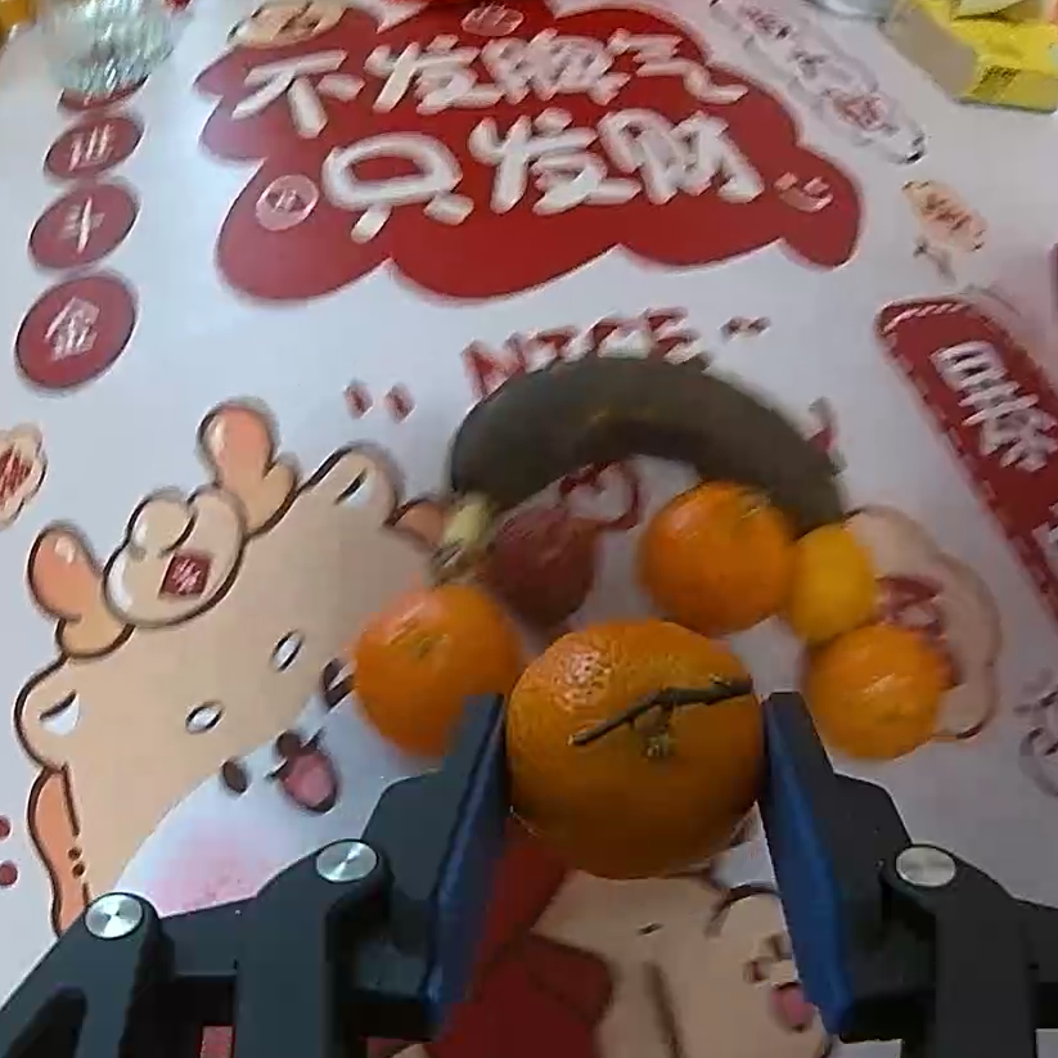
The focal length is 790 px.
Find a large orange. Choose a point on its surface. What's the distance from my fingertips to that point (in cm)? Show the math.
Where the fingertips would meet: pixel (620, 723), depth ~ 13.1 cm
Large orange: pixel (652, 797), depth ~ 9.7 cm
Forward = object depth - fingertip depth = 9.7 - 13.1 = -3.4 cm
Right of the fingertips ~ 0.4 cm
Down from the fingertips ~ 0.1 cm
Total distance = sqrt(forward**2 + right**2 + down**2) = sqrt((-3.4)**2 + 0.4**2 + 0.1**2) = 3.4 cm
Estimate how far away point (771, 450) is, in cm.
25.8
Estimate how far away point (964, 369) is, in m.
0.338
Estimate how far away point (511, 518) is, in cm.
23.2
